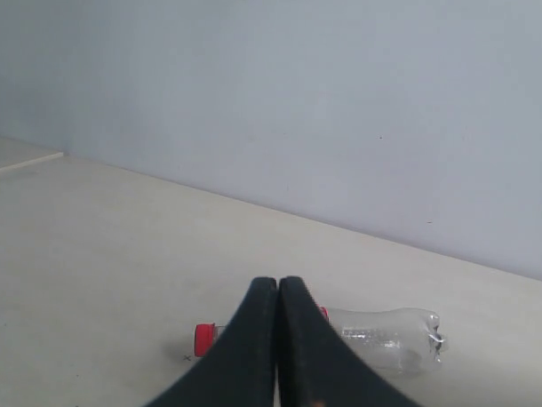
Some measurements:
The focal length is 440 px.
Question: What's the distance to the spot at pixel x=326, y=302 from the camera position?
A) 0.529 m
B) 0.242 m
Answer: A

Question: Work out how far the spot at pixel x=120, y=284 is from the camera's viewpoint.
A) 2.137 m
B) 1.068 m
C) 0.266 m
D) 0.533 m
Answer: D

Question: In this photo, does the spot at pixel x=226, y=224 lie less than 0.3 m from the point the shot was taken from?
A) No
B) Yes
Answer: A

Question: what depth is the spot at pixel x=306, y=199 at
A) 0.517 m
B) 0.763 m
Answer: B

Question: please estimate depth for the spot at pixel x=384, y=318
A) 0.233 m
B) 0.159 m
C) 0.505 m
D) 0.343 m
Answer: C

